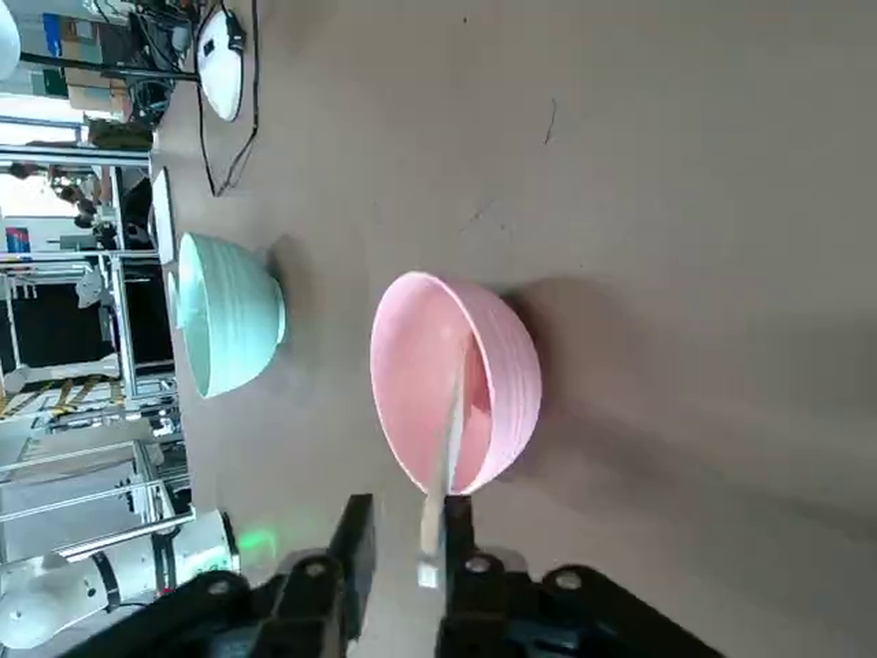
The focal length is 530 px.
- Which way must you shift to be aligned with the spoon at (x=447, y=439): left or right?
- Right.
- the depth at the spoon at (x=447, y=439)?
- 9.4 in.
